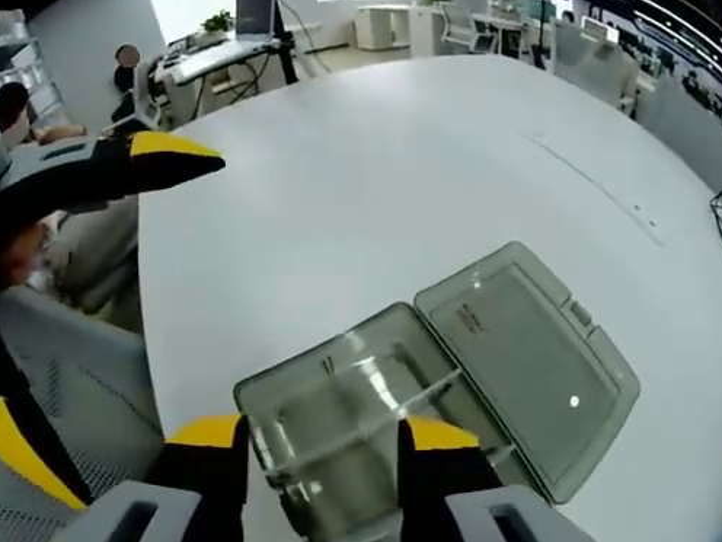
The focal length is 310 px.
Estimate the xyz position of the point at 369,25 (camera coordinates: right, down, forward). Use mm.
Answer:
(239, -3470, 3345)

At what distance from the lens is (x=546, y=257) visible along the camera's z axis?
25.9 centimetres

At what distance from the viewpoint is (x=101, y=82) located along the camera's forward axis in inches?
92.13

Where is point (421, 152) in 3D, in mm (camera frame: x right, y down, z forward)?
(81, -153, 375)

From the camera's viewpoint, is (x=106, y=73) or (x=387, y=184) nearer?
(x=387, y=184)

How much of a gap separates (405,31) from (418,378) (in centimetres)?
483.7

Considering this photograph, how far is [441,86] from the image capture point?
0.553 m

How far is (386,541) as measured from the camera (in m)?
0.131

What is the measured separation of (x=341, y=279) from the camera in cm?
25.5

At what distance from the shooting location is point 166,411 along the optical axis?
0.184m

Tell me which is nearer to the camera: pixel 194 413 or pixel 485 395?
pixel 485 395

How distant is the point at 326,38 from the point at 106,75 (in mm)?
3225

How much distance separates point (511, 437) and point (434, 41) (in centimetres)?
386.2

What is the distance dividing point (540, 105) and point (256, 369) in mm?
703

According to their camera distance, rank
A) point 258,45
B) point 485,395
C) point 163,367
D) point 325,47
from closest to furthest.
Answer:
point 485,395 < point 163,367 < point 258,45 < point 325,47

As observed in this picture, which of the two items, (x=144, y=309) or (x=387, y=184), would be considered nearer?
(x=144, y=309)

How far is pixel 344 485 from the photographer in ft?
0.509

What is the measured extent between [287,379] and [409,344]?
8.4 cm

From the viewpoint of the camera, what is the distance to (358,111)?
18.56 inches

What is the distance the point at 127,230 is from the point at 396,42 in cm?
459.5

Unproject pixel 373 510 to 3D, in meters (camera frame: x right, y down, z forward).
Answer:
(0.012, 0.143, 0.144)

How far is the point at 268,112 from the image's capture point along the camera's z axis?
0.509 m

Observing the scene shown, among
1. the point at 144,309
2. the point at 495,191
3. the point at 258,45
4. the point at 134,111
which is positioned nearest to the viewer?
the point at 144,309
